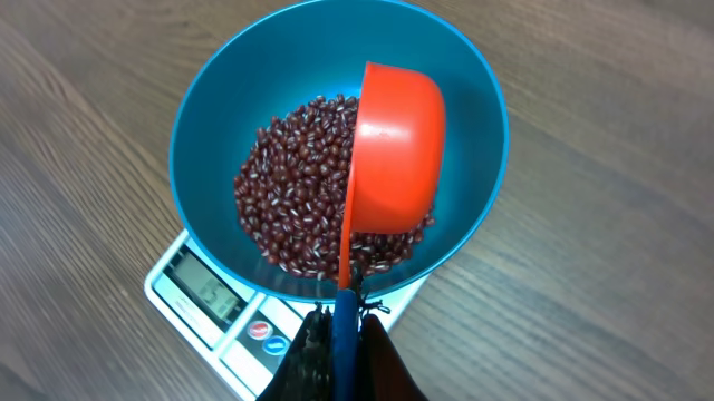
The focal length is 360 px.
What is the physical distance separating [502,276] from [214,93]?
216 millimetres

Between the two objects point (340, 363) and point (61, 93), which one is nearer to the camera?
point (340, 363)

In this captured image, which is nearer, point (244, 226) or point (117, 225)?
point (244, 226)

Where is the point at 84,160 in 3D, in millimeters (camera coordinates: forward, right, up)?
(314, -236, 33)

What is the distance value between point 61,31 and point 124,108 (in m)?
0.137

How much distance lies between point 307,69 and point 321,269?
131mm

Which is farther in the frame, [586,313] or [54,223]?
[54,223]

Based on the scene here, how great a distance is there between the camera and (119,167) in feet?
1.008

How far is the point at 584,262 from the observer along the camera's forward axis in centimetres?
24.2

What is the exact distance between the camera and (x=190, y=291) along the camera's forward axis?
0.811ft

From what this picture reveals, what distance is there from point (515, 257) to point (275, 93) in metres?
0.198

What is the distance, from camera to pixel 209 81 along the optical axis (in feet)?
0.663

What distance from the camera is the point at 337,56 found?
23.3 centimetres

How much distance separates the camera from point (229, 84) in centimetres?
21.3

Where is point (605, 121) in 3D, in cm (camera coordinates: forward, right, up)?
(27.4, 19.2, 5.9)

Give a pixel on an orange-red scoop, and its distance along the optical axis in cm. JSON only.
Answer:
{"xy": [389, 156], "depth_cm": 11.1}

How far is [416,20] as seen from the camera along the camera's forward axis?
0.651 ft

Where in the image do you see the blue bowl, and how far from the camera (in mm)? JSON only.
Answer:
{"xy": [201, 133], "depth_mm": 202}

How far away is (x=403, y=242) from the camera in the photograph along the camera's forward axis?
20.7 centimetres

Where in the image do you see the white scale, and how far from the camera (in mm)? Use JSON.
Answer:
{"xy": [196, 291], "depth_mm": 246}
